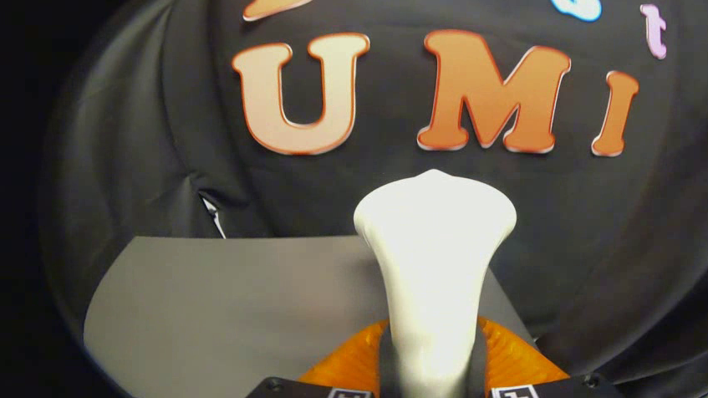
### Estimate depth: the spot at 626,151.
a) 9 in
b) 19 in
b) 19 in

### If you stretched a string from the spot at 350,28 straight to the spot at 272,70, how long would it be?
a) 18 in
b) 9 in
b) 9 in

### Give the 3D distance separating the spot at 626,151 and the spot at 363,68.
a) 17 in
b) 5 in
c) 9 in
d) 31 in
d) 31 in

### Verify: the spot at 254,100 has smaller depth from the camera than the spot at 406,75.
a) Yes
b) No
b) No

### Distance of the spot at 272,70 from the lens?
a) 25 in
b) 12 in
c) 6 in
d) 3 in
a) 25 in

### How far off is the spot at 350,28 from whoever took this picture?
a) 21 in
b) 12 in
a) 21 in

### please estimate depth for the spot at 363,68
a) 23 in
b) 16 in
a) 23 in

